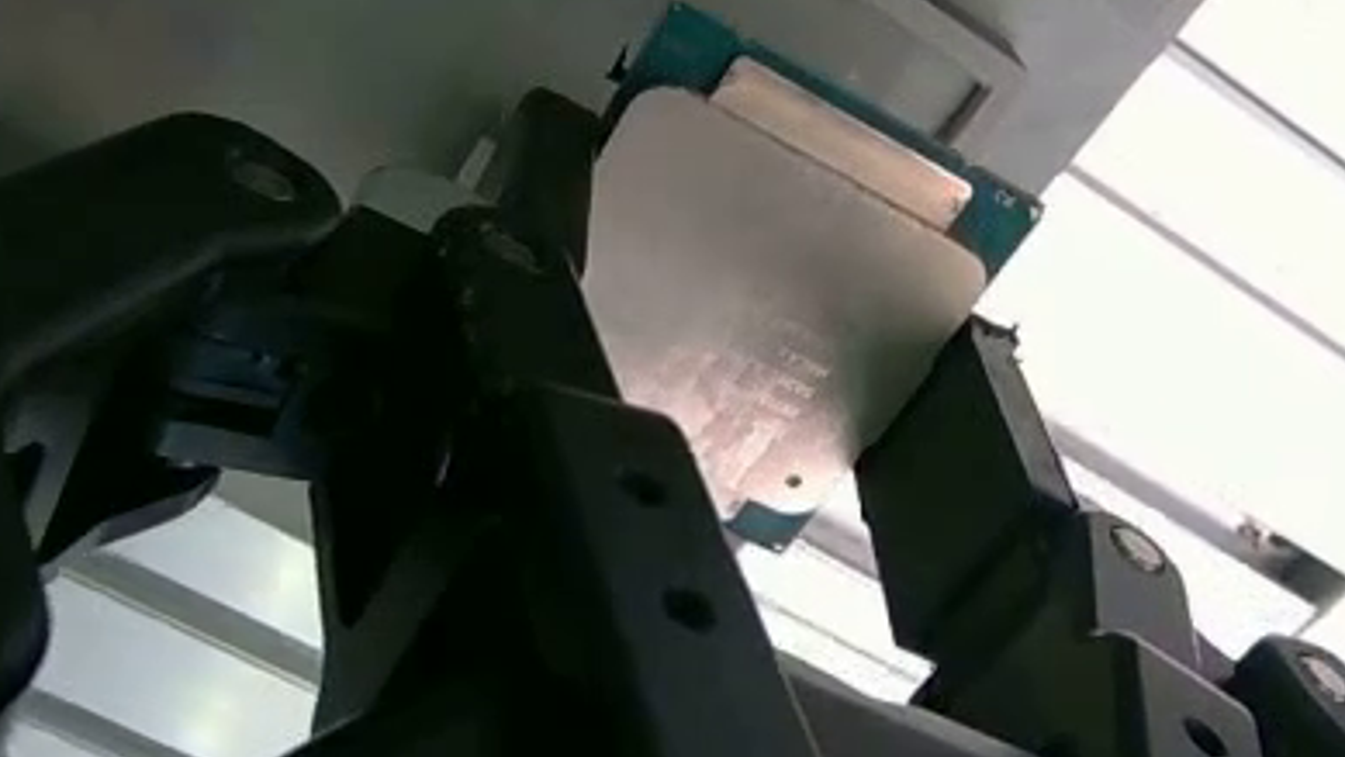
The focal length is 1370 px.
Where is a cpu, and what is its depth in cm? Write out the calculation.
Position in the image: (772, 292)
Endpoints: (588, 148), (911, 386)
Span in the image = sqrt((911 - 588)**2 + (386 - 148)**2) = 401 px
Actual span ~ 4.3 cm
Depth = focal length * actual span / span in the image = 1370 * 4.3 / 401 = 14.7 cm
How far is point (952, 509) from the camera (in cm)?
13.5
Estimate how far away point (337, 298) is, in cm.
10.7
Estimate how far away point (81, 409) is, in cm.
9.2
